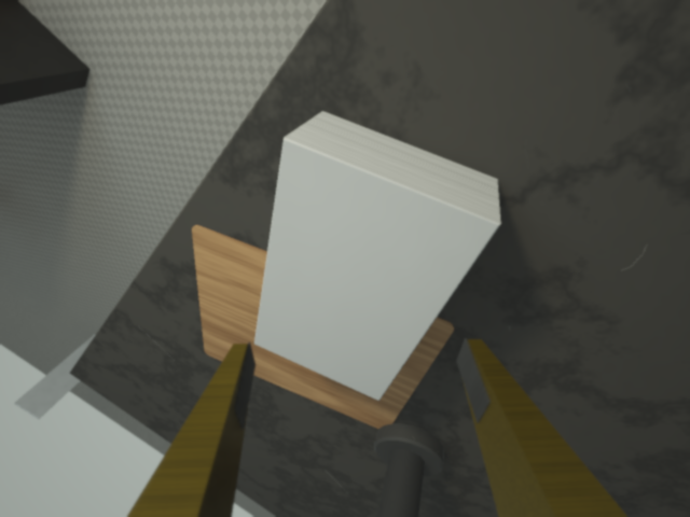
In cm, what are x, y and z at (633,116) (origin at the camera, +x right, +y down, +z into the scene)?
(15.8, -7.8, 18.9)

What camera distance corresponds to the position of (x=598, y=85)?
18.6 centimetres

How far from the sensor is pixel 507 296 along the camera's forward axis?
28.1 centimetres

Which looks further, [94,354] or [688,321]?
[94,354]

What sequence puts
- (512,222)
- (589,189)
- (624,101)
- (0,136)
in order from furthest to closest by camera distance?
(0,136) → (512,222) → (589,189) → (624,101)

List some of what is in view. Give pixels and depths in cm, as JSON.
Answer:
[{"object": "box", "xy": [366, 249], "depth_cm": 21.8}]

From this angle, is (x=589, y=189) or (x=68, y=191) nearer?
(x=589, y=189)

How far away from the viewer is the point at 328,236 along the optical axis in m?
0.222

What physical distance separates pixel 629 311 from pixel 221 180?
1.119 feet

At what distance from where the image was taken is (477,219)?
184mm

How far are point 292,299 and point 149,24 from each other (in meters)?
1.303

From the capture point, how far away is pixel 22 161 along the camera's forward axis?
5.626 ft

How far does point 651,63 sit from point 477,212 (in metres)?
0.113

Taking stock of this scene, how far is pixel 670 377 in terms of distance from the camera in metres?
0.277

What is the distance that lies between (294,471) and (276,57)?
1100 mm

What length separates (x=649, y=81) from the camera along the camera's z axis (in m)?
0.178

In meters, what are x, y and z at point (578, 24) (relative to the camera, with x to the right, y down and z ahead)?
(0.118, -0.119, 0.174)

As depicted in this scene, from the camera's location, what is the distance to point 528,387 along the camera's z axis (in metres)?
0.332
